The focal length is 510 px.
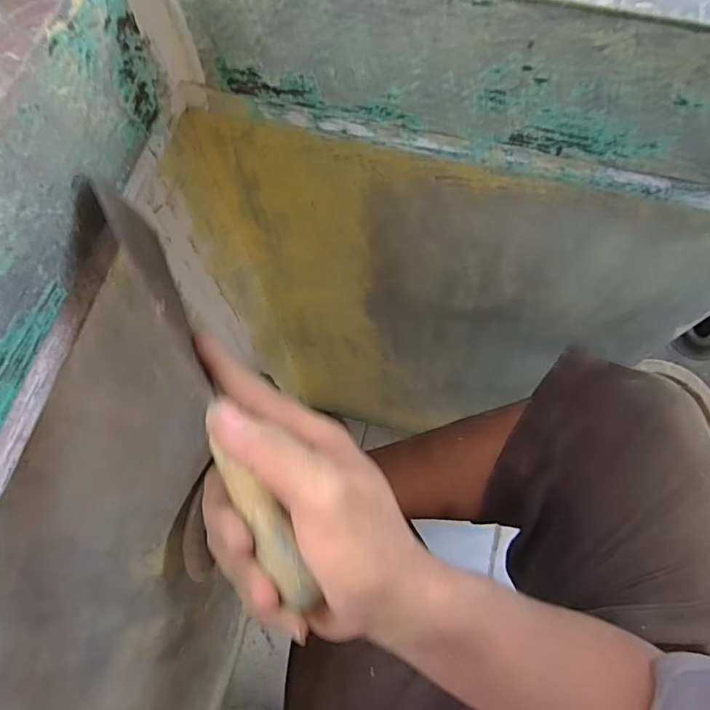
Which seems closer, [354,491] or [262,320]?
[354,491]

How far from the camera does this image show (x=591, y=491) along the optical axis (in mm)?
441

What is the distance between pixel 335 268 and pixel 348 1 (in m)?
0.31

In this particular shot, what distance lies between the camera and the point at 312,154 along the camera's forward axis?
1.208 ft

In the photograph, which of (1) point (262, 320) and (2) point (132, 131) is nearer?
(2) point (132, 131)

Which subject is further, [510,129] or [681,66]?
[510,129]

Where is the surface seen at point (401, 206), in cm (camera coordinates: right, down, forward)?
(3.6, -11.4, 39.3)

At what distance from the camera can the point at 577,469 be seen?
1.461ft

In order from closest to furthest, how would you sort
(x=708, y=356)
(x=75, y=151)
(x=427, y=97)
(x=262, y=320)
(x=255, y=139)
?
(x=75, y=151)
(x=427, y=97)
(x=255, y=139)
(x=262, y=320)
(x=708, y=356)

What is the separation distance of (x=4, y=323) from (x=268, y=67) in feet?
0.54

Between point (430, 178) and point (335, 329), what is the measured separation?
1.060ft

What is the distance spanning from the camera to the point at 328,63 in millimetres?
236

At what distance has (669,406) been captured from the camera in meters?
0.43

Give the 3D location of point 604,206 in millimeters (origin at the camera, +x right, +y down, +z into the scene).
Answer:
(166, -98, 342)

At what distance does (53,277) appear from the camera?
21.4 centimetres

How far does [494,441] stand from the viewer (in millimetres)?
483

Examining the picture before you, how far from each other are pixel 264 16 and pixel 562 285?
0.32 m

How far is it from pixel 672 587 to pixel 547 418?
0.16 meters

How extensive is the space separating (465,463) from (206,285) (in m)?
0.29

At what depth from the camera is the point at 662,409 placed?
16.89 inches

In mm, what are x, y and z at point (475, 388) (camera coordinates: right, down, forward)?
(172, 47, 736)

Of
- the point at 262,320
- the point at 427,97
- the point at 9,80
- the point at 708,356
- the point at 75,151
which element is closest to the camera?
the point at 9,80

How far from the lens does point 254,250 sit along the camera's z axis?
0.52 m
